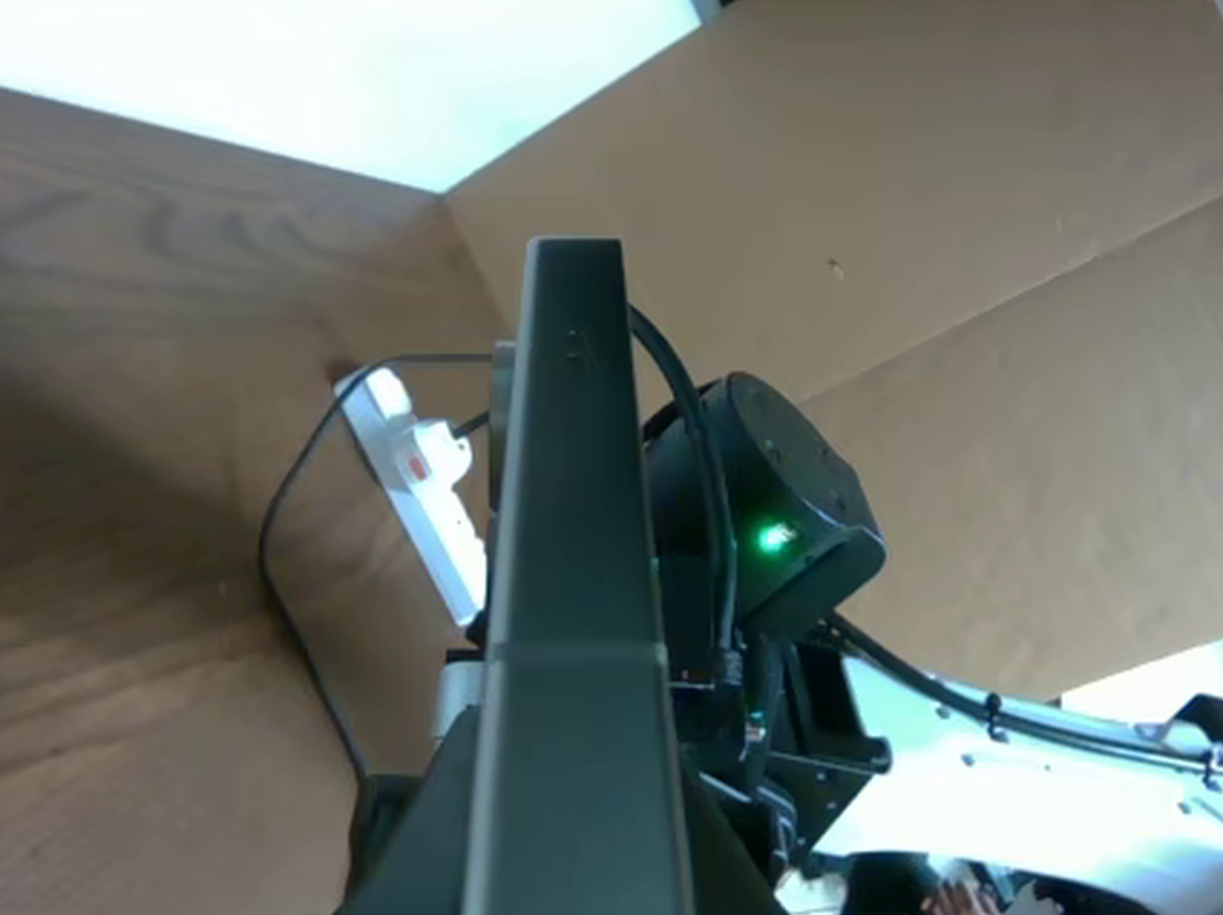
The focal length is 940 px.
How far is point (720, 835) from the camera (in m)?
0.071
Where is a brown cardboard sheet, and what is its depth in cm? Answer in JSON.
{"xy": [1149, 458], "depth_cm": 91.8}
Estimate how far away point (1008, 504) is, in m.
0.960
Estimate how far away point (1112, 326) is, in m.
0.908
